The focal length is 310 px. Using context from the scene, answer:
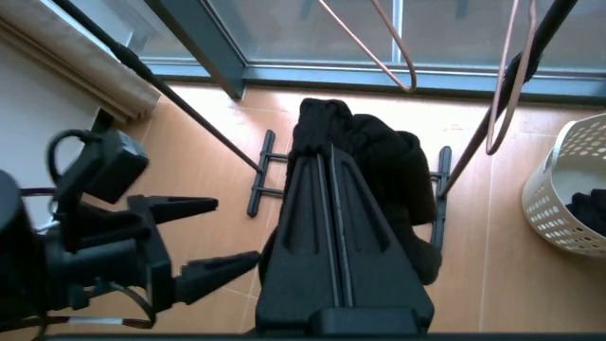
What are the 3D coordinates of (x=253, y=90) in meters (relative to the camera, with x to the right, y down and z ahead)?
(-0.237, -0.408, 1.567)

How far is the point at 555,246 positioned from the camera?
1025 mm

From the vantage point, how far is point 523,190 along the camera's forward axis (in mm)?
1086

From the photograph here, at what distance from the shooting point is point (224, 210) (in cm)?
138.8

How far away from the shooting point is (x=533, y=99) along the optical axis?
1.19 m

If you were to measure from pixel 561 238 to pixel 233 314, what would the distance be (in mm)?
1157

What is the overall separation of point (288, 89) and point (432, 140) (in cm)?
71.0

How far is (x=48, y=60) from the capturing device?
1.32m

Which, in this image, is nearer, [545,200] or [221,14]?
[545,200]

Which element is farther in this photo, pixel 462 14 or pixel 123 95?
pixel 123 95

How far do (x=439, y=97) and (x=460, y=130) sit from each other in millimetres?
174

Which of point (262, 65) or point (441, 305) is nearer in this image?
point (441, 305)

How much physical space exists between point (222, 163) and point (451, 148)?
39.46 inches

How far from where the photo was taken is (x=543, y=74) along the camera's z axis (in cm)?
116.2

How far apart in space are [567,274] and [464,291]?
327 mm

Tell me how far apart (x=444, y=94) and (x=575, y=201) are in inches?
23.32

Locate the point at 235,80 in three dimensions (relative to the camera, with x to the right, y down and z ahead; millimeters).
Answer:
(-311, -437, 1481)

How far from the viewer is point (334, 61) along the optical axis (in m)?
1.40

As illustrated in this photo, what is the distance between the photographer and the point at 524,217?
107.1 cm

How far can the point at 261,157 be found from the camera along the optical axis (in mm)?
1387

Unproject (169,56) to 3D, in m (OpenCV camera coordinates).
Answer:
(-0.710, -0.625, 1.670)
